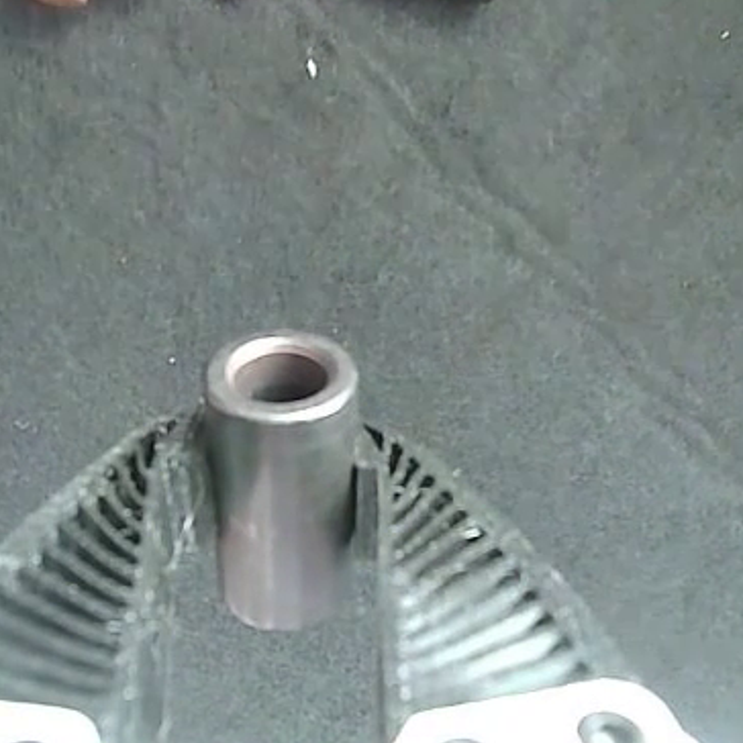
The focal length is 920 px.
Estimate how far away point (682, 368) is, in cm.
27.3
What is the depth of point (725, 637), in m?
0.279
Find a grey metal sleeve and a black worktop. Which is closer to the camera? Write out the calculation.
Grey metal sleeve: pixel (282, 513), depth ≈ 11.7 cm
Black worktop: pixel (633, 227), depth ≈ 26.9 cm
Compare the depths: 11.7 < 26.9
Closer to the camera: grey metal sleeve
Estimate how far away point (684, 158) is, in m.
0.271
